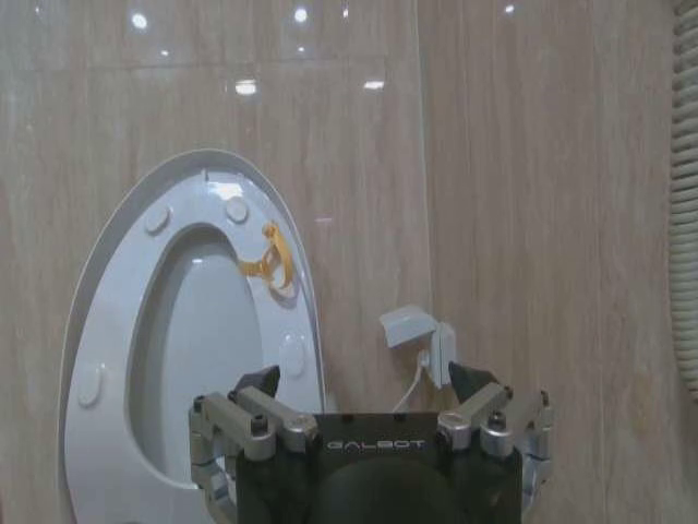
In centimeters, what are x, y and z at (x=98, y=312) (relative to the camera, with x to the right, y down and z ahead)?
(-38.8, 5.4, 53.3)

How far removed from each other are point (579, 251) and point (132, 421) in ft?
2.021

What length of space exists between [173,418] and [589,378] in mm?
574

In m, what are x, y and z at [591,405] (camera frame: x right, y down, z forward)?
(0.258, 0.115, 0.387)

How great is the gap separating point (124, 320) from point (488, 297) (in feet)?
1.913

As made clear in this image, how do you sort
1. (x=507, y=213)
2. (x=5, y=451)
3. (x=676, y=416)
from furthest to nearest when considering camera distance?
(x=5, y=451), (x=507, y=213), (x=676, y=416)

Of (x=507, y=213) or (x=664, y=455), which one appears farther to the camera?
(x=507, y=213)

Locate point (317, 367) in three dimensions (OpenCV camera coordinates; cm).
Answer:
(-5.5, 11.2, 52.5)

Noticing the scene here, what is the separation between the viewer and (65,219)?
2.633ft

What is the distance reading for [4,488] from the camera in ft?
2.547

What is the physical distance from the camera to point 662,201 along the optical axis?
0.302 m

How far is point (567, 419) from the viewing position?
425 mm

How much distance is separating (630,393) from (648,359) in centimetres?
3.4

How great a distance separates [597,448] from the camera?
0.383 m

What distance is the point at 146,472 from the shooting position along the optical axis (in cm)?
49.9

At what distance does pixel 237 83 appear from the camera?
838mm

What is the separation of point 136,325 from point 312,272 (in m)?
0.409

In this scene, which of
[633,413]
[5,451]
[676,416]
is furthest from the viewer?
[5,451]

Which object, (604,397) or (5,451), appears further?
(5,451)

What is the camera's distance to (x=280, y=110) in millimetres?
852

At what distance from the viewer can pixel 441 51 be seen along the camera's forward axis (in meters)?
0.758

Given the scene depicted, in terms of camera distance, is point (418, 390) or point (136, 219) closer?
point (136, 219)

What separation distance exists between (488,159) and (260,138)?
52.5cm
